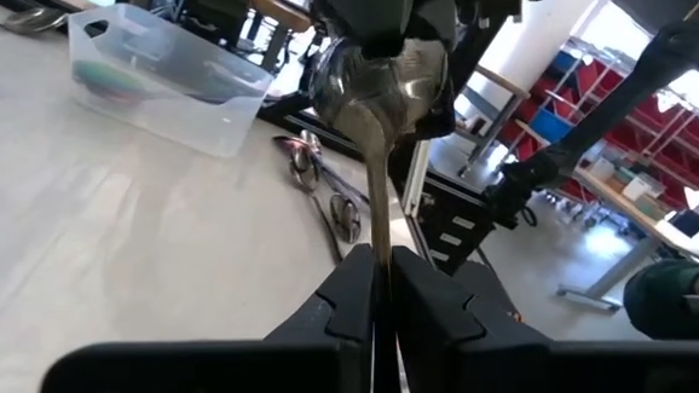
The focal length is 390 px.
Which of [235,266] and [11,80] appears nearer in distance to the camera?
[235,266]

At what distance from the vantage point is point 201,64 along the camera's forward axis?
0.54m

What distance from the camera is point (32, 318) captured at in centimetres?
22.0

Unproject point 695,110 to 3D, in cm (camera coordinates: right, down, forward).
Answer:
(297.7, -73.8, 335.4)

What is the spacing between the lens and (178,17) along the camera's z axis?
0.51 metres

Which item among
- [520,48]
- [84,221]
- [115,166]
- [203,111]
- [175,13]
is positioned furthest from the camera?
[520,48]

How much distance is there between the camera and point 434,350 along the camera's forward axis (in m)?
0.07

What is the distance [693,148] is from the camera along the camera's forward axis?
3423 millimetres

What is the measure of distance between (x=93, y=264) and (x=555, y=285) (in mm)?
3176

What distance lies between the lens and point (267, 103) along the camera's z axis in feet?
1.98

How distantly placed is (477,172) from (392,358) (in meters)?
4.00

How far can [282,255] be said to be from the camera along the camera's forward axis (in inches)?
14.70

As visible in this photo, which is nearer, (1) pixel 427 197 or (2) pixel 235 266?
(2) pixel 235 266

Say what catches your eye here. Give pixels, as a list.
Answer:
- clear bin [162, 63]

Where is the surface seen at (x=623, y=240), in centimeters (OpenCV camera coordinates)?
(306.3, 48.8, 437.0)

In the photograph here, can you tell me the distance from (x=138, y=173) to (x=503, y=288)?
2.51 m

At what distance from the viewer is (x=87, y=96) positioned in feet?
1.31

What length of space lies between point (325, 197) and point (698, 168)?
168.85 inches
